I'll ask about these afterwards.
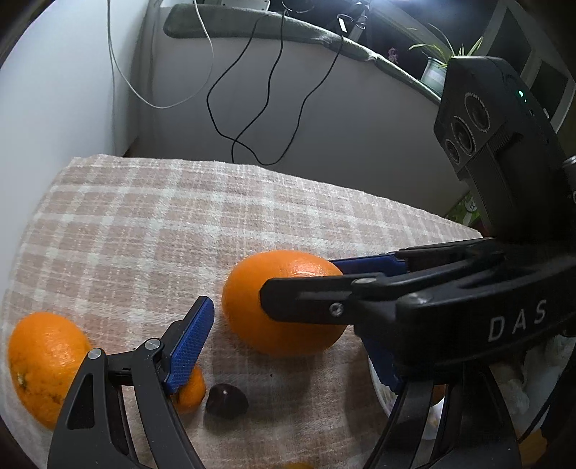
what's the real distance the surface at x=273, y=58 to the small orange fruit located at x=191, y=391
474 mm

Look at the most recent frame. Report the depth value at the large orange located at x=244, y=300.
104 mm

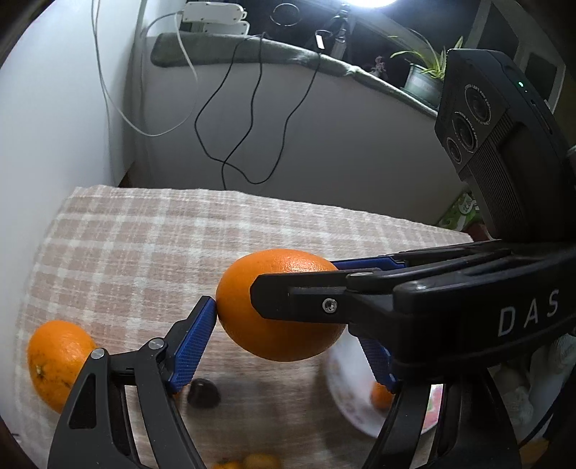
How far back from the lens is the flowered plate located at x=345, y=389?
133 mm

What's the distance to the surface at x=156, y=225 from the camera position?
207 mm

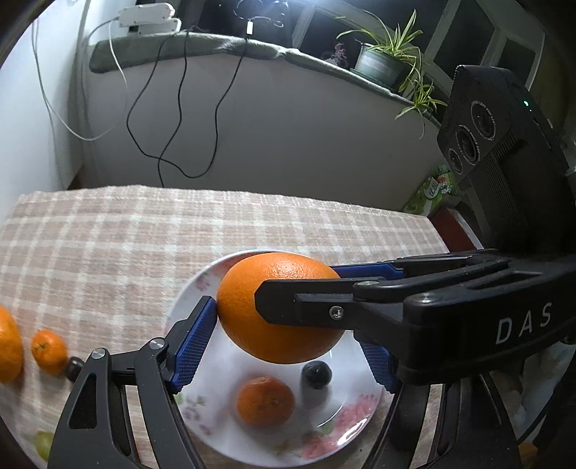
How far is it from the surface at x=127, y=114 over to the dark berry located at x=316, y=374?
549 mm

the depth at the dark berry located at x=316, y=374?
146 mm

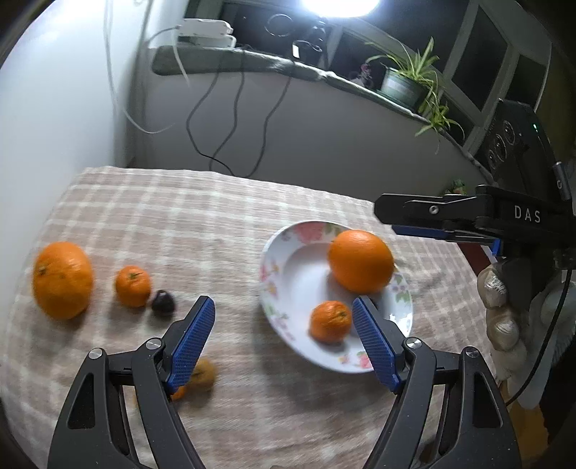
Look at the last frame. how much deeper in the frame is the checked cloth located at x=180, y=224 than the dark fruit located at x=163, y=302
78 mm

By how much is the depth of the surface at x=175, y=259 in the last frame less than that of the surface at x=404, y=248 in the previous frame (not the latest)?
117 mm

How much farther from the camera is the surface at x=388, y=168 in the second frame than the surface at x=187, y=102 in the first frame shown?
228 mm

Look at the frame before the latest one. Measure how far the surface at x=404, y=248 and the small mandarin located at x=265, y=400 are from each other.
315 mm

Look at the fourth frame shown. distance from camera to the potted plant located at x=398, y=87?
510 mm

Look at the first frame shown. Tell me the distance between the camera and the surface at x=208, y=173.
208 mm

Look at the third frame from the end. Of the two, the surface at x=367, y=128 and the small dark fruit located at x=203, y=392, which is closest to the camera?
the small dark fruit located at x=203, y=392

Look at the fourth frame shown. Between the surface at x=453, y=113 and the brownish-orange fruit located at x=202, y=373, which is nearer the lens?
the brownish-orange fruit located at x=202, y=373

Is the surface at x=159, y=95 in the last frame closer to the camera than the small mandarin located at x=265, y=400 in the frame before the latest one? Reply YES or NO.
NO

